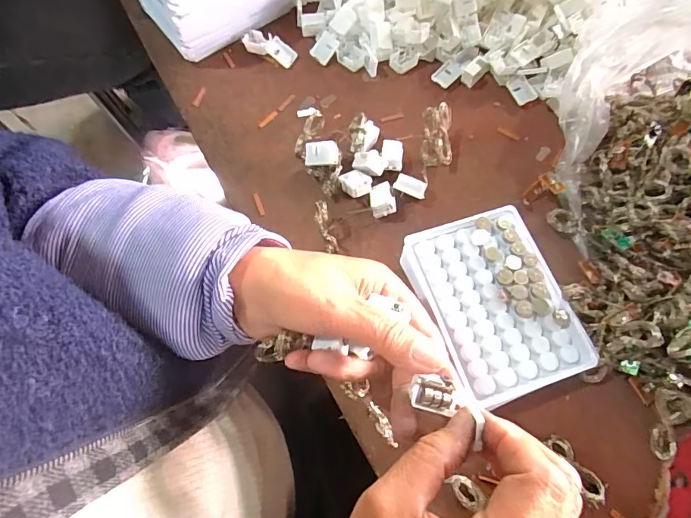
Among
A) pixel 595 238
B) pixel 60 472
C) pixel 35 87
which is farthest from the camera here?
pixel 35 87

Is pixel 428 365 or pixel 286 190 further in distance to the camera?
pixel 286 190

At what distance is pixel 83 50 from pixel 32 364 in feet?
2.251

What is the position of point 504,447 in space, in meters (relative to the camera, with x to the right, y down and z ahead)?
(0.070, 0.084, 0.187)

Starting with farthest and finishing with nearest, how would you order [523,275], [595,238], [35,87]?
[35,87] > [595,238] > [523,275]

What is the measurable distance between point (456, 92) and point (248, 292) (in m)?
0.304

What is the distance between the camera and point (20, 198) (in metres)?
0.279

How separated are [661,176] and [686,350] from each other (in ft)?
0.489

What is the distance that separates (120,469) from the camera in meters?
0.222

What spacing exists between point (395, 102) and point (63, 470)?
0.374m

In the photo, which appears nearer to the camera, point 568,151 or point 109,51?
point 568,151

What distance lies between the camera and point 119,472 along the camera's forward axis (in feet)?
0.722

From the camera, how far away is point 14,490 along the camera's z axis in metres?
0.179

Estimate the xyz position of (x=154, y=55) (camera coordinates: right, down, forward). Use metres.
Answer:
(-0.191, -0.204, 0.422)

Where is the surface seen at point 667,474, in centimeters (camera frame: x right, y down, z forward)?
(22.0, 14.8, 28.8)

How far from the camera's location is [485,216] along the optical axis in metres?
0.328

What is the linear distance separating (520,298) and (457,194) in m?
0.114

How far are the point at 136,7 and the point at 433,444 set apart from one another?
1.603 ft

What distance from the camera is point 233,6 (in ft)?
1.289

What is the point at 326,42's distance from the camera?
1.368ft

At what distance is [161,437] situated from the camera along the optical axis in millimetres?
255

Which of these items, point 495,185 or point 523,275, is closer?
point 523,275

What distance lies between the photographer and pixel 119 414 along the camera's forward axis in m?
0.227
